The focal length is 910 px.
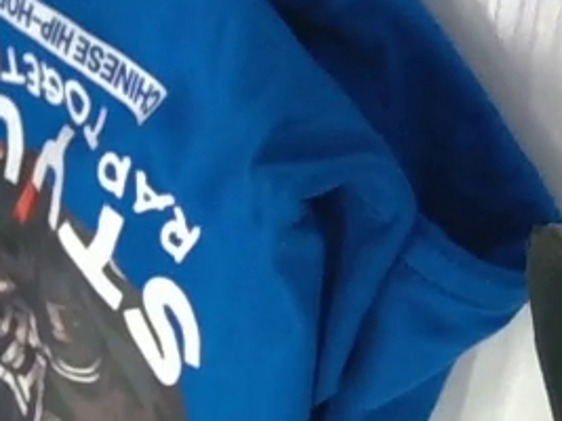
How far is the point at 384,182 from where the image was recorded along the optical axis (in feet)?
0.672

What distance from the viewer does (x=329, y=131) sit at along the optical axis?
0.689 feet

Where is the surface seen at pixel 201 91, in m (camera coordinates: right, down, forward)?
(-0.020, -0.031, 0.230)

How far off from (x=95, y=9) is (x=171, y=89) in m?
0.040

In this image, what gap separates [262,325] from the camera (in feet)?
0.739

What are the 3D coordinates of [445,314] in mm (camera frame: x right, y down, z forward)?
(38, 23, 213)

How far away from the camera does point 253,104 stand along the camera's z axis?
0.217 m

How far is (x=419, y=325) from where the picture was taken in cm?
21.6

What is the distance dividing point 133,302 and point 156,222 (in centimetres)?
2.9

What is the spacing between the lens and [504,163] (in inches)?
8.05

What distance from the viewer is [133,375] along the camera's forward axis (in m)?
0.275

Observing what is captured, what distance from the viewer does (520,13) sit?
0.198 m

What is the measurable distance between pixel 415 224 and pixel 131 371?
0.110 meters

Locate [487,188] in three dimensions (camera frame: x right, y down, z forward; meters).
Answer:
(0.047, -0.005, 0.209)

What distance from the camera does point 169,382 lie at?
26.2 centimetres
